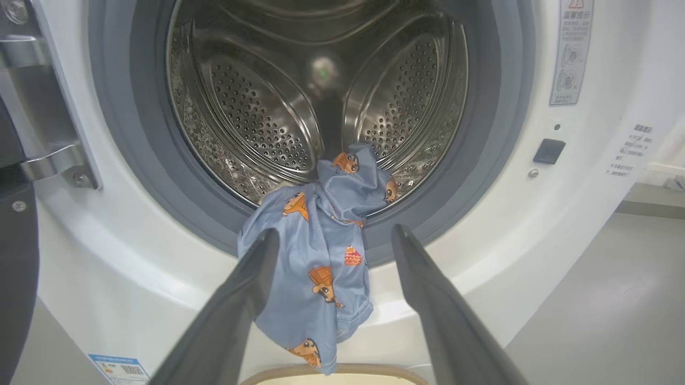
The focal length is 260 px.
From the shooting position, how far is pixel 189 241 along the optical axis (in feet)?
0.854

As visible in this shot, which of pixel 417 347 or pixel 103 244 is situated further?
pixel 417 347

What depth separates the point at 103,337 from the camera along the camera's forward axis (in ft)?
1.009

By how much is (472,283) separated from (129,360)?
1.498ft

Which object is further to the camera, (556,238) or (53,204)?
(556,238)

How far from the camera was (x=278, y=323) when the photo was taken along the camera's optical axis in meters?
0.274

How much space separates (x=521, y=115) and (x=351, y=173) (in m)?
0.208

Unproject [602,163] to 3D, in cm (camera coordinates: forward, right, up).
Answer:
(22.1, 23.0, 3.6)

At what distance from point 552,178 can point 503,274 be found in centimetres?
11.4

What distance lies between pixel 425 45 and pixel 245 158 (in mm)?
447

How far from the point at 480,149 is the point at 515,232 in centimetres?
10.7

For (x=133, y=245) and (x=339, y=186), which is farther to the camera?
(x=339, y=186)

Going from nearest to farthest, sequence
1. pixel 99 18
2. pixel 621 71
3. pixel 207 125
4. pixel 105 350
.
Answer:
1. pixel 99 18
2. pixel 621 71
3. pixel 105 350
4. pixel 207 125

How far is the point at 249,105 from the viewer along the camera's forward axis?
547 millimetres

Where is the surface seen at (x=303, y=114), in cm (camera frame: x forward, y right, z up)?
(55.1, -8.3, 19.0)

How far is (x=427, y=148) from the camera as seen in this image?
1.841 ft

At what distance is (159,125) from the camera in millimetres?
221

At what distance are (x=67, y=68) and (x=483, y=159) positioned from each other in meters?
0.331

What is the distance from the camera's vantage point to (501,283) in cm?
29.5

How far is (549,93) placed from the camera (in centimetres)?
20.5

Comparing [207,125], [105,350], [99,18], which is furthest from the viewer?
[207,125]

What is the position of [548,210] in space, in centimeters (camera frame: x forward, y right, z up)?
(25.4, 20.4, -0.6)

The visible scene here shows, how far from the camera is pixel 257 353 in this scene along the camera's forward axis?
1.122 feet
